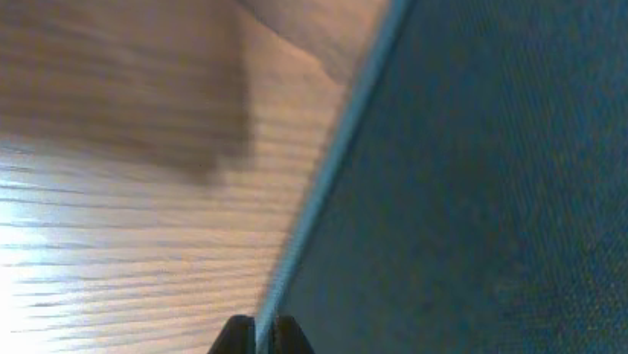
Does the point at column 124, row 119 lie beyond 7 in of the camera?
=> no
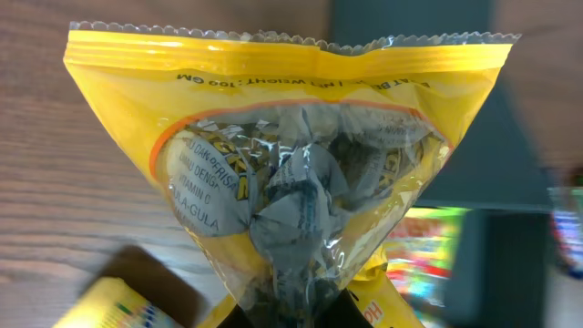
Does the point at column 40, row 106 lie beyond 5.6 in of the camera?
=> yes
